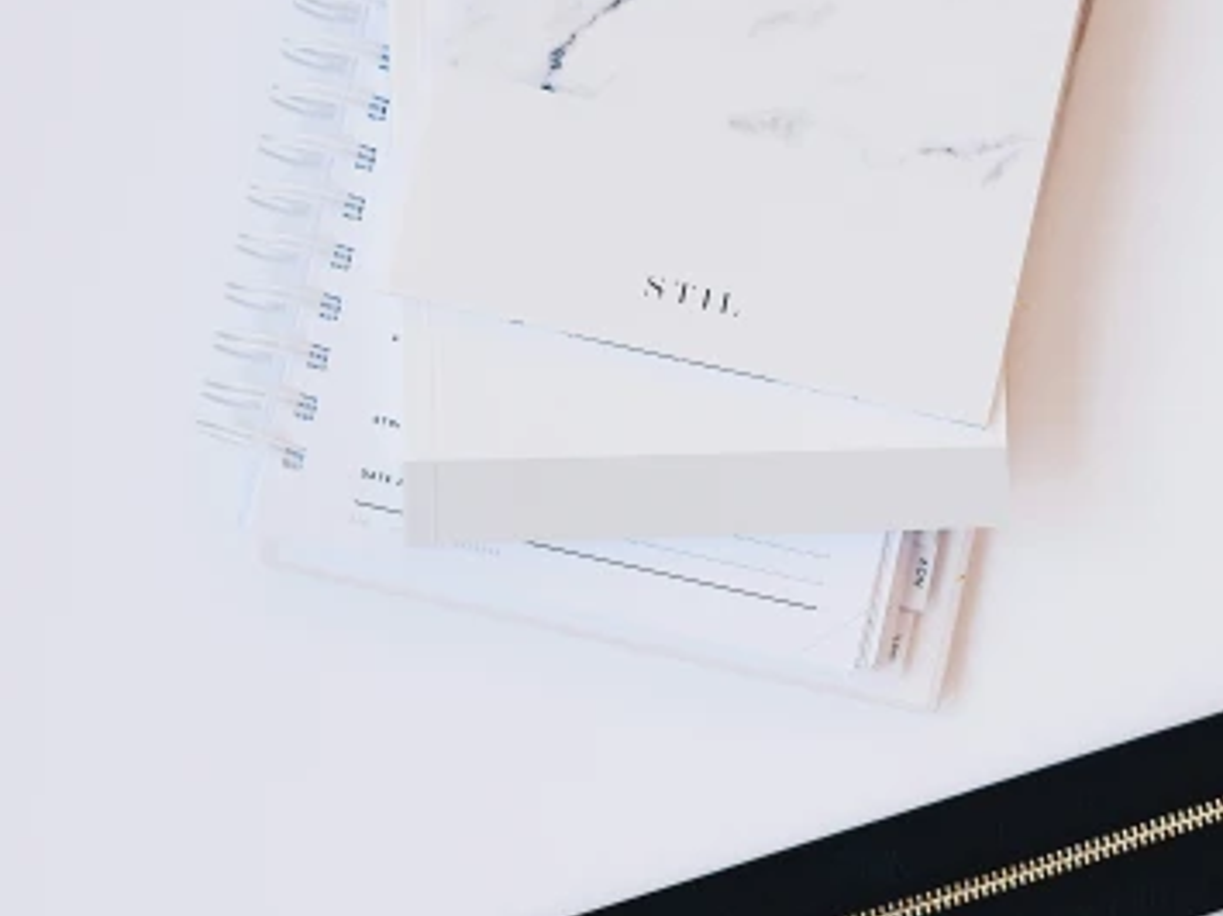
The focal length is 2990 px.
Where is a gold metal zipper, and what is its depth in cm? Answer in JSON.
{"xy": [952, 897], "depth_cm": 81.5}
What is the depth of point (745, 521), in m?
0.80
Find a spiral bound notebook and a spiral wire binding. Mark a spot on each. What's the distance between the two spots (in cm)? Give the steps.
Spiral bound notebook: at (353, 394), depth: about 82.4 cm
Spiral wire binding: at (308, 170), depth: about 83.3 cm
Gap in the image plane: about 6.5 cm
Depth gap = 83.3 - 82.4 = 0.9 cm
Straight-line distance = sqrt(gap in the image plane^2 + depth gap^2) = sqrt(6.5^2 + 0.9^2) = 6.6 cm
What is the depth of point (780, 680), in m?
0.84
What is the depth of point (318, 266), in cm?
82.4
